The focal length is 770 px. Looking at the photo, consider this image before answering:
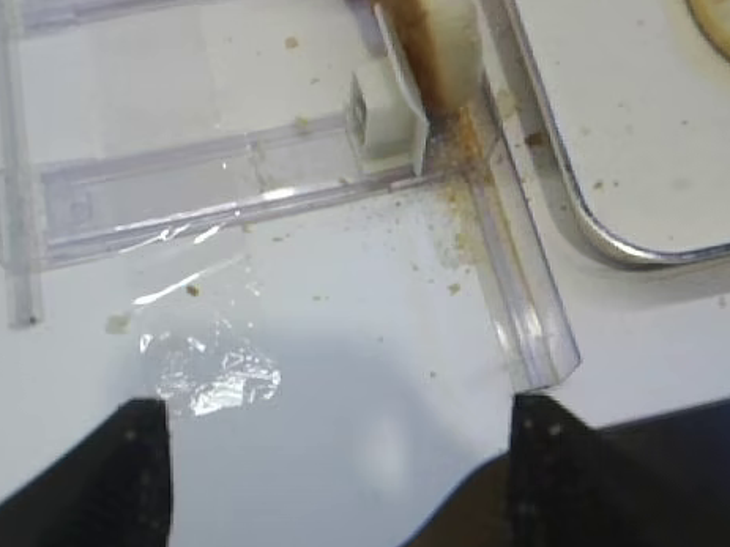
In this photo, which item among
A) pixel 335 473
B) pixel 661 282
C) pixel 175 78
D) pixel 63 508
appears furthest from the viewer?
pixel 175 78

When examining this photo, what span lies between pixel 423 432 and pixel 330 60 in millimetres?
150

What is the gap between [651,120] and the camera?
11.70 inches

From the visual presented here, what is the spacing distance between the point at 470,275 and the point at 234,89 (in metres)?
0.118

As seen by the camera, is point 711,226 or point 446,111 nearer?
point 446,111

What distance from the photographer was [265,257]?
0.912 ft

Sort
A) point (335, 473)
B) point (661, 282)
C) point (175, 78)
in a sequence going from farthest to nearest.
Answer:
point (175, 78)
point (661, 282)
point (335, 473)

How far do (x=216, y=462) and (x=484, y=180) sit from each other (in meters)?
0.140

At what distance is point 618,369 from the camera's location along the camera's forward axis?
267 mm

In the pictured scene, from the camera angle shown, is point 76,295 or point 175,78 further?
point 175,78

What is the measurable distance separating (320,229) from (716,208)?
143 mm

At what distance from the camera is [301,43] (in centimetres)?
31.0

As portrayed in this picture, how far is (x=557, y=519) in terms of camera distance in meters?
0.099

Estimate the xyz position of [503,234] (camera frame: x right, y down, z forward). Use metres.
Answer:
(0.050, -0.014, 0.284)

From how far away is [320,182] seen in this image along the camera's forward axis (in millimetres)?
288

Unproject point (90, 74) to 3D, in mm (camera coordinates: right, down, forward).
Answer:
(-108, -79, 303)

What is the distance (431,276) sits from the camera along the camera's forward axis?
0.277 m

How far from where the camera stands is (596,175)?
0.289 meters

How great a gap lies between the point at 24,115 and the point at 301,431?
16.3 centimetres

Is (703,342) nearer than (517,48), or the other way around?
(703,342)

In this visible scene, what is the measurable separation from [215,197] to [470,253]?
96 millimetres

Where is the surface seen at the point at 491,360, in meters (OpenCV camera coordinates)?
(0.043, 0.030, 0.267)

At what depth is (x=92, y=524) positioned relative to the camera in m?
0.086
